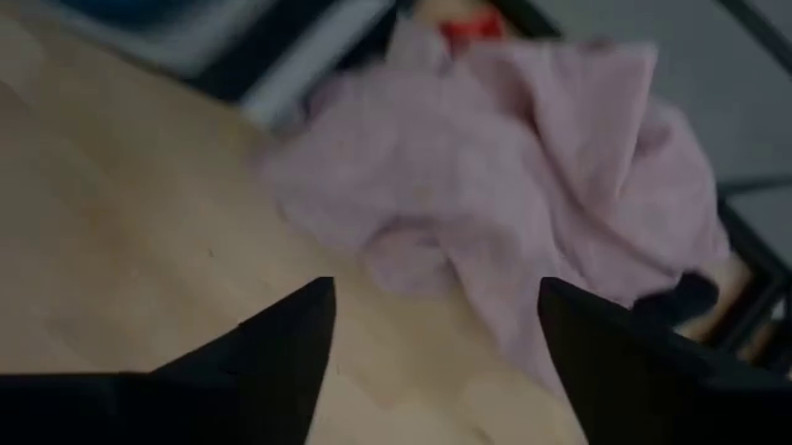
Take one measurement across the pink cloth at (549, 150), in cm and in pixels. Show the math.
True size ≈ 26.8 cm
Edges: (389, 290), (655, 59)
Apparent size = √((655 − 389)² + (290 − 59)²) = 352 px
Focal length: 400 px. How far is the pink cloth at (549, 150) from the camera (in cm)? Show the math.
Depth = focal length × true size ÷ apparent size = 400 × 26.8 ÷ 352 = 30.5 cm
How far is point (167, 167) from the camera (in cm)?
34.8
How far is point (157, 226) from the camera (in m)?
0.35
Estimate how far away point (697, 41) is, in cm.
40.2
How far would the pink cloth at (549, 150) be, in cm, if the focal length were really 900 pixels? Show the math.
Depth = focal length × true size ÷ apparent size = 900 × 26.8 ÷ 352 = 68.5 cm
